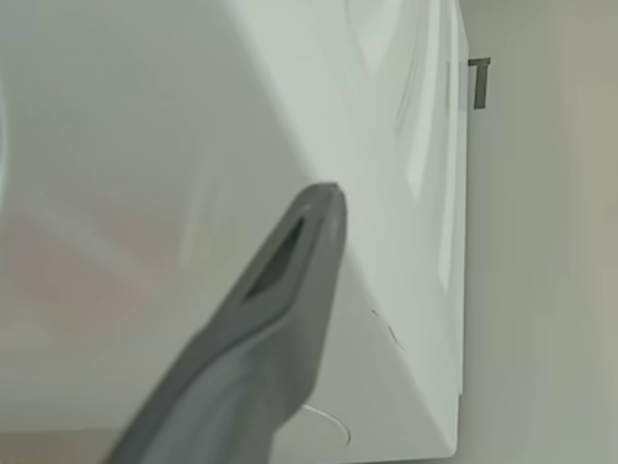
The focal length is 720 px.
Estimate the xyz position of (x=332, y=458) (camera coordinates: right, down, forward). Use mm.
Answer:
(15, 137, 449)

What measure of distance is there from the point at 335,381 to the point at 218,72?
0.645 ft

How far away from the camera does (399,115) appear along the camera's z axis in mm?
384

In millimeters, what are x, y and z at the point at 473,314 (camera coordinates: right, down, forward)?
(124, 62, 535)

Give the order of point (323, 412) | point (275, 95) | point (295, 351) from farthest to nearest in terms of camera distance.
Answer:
point (323, 412), point (275, 95), point (295, 351)

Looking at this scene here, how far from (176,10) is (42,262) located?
147 millimetres

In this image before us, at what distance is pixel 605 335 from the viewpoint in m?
0.487

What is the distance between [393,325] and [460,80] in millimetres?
381

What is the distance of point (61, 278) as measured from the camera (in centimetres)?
32.5

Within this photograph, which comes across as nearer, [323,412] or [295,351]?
[295,351]

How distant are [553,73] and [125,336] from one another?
0.507m

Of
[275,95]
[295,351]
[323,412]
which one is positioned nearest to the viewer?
[295,351]

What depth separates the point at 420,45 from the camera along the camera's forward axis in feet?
1.544

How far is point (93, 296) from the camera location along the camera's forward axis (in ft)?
1.094

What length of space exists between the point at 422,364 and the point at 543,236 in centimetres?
23.0

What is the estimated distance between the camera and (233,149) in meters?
0.253

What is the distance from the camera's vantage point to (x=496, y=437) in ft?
1.536

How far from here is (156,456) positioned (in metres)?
0.072

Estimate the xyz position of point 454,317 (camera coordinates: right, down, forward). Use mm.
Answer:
(98, 57, 479)

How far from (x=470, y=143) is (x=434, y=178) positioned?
21.3 cm

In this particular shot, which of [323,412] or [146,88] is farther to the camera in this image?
[323,412]

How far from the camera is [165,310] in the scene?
1.101 ft

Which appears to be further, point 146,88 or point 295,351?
point 146,88
